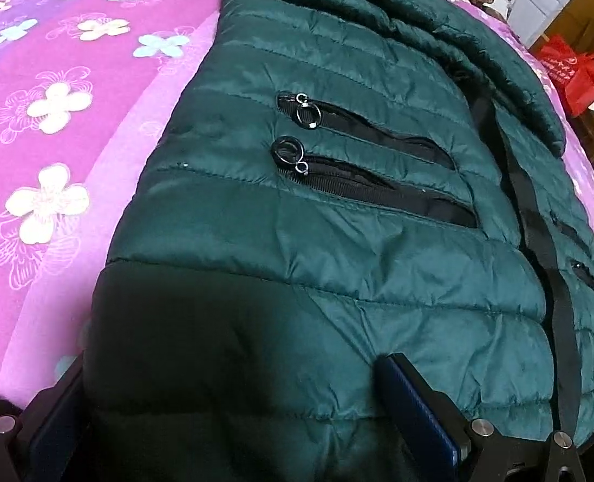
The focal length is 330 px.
**Question:** Is the distance from the camera to the point at x=435, y=445 greater than the distance to the point at x=224, y=49? Format: JSON
**Answer:** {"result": false}

**Question:** how far away is the point at x=214, y=54 from the camera in this shot
Give it in cm. Format: JSON
**Answer:** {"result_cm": 16.0}

**Question:** distance camera the point at x=289, y=135
Give it in cm. Format: JSON
**Answer:** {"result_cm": 14.6}

**Question:** Checking: how far is the point at x=157, y=411 from my camera right now? Give it in cm. Format: JSON
**Answer:** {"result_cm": 7.7}

